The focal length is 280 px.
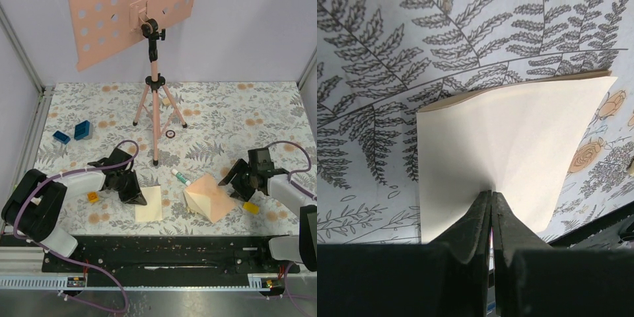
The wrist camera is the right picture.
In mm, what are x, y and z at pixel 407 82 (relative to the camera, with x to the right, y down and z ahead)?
(-20, -23, 86)

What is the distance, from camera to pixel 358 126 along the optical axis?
0.290ft

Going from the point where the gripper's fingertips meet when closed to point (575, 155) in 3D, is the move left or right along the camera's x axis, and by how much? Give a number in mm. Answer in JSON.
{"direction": "right", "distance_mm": 53}

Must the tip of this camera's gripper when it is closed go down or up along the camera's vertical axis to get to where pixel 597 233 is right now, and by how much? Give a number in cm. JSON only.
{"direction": "down", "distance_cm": 7.1}

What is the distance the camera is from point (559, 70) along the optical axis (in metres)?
0.113

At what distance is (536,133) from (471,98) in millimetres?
44

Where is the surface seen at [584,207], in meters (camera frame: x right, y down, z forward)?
(0.097, 0.043, 0.245)

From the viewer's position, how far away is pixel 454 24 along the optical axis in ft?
0.265

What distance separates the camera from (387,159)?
0.336 ft

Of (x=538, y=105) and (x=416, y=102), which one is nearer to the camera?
(x=416, y=102)

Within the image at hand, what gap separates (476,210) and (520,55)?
6.0 centimetres

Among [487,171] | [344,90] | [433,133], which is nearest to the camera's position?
[344,90]

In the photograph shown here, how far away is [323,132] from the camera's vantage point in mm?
84

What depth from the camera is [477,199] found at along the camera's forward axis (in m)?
0.131

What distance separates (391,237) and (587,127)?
0.118m

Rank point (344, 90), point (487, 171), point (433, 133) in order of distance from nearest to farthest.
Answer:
point (344, 90) → point (433, 133) → point (487, 171)

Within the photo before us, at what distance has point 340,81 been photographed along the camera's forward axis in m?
0.077

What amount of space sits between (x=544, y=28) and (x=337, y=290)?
96 millimetres

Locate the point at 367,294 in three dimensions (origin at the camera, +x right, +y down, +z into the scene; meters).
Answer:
(-0.012, 0.015, 0.031)

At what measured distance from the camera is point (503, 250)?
0.073 metres

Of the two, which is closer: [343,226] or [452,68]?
[452,68]

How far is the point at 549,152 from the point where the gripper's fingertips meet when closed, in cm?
3.9

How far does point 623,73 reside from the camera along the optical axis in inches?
5.38

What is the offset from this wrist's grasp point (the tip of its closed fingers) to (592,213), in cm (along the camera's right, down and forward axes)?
(10.7, 3.3, 12.1)

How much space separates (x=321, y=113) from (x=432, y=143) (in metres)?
0.037

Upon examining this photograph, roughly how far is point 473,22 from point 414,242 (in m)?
0.110
